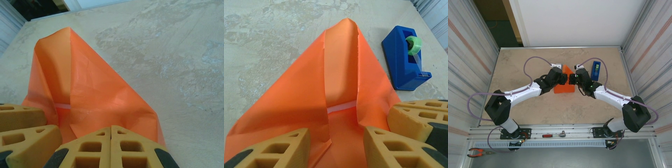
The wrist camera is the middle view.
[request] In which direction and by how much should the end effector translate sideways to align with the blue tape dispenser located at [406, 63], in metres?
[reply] I'd say 0.160 m to the right.
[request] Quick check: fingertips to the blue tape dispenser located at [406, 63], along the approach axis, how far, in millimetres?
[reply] About 229 mm along the axis.
